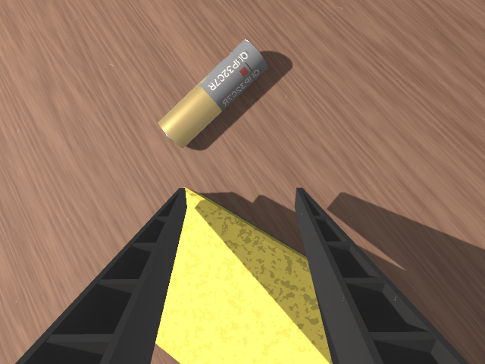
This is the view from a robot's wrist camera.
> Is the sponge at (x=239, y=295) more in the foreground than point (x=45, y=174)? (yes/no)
yes
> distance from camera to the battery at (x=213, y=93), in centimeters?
16.6cm
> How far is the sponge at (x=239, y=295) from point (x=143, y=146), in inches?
4.4in
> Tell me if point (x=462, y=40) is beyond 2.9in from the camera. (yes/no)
yes
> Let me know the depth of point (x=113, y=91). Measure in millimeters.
205mm
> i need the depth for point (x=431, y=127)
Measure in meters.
0.156m
